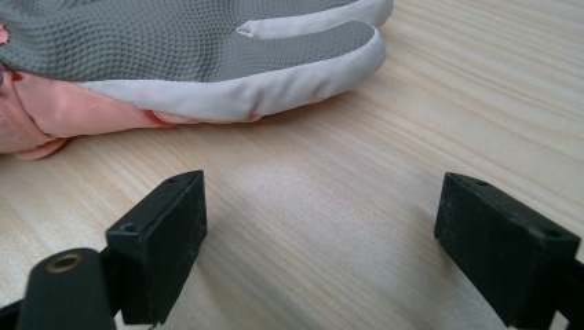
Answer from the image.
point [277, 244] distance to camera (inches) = 4.0
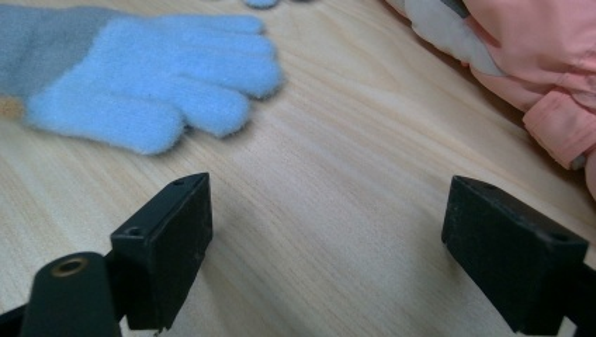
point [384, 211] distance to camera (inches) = 4.3
